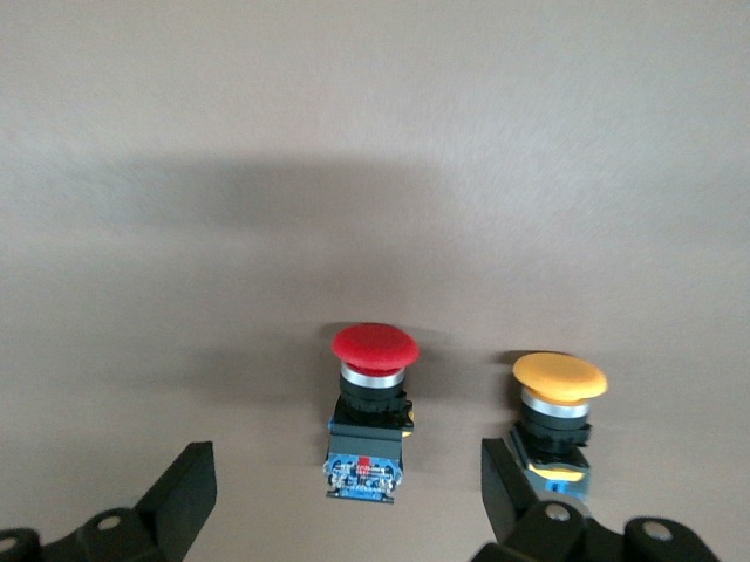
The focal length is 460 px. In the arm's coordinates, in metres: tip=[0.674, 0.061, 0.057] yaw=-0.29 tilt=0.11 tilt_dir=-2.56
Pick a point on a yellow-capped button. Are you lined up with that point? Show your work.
Yellow-capped button: at (560, 377)
Spot straight below the gripper: (358, 400)
Offset right in the picture ≈ 0.087 m
Offset up in the picture ≈ 0.011 m
Picture right, in the arm's axes = (cos(yaw), sin(yaw)) = (cos(-0.29), sin(-0.29)) = (0.958, -0.286)
Picture up, in the arm's axes = (-sin(yaw), cos(yaw)) = (0.286, 0.958)
Move = offset right × picture right + offset up × picture up = 0.087 × (0.958, -0.286) + 0.011 × (0.286, 0.958) = (0.086, -0.014) m
Target = tip + move = (0.674, 0.061) + (0.086, -0.014) = (0.760, 0.047) m
Distance to move = √(0.086² + (-0.014)²) = 0.087 m
Lined up (within 0.02 m)? 0.087 ≥ 0.02, so no
